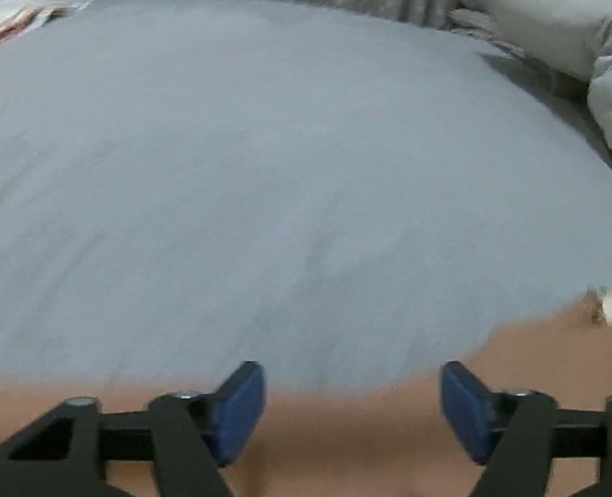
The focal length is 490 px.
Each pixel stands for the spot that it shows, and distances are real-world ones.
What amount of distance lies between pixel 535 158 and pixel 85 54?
24.95 inches

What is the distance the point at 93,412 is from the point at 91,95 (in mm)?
496

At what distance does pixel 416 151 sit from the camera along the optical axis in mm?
488

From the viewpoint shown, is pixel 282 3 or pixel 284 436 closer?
pixel 284 436

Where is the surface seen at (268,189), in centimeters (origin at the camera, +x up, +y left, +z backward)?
(4.6, 3.0, -38.1)

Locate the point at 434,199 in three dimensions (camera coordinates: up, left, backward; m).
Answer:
(0.043, -0.112, -0.412)

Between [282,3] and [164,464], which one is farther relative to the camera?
[282,3]

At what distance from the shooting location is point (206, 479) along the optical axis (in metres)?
0.069

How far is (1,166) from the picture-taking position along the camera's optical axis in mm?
359

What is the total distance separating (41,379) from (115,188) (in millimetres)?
179

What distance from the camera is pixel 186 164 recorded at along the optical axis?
1.295ft

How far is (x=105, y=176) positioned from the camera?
364mm

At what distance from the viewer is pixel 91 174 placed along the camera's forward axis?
1.196ft

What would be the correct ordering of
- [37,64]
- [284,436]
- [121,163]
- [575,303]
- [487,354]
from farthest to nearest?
[37,64] > [121,163] > [575,303] > [487,354] > [284,436]

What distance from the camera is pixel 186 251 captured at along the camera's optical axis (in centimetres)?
30.7

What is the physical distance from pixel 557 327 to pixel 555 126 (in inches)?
20.69

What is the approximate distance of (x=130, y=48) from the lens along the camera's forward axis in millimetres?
655

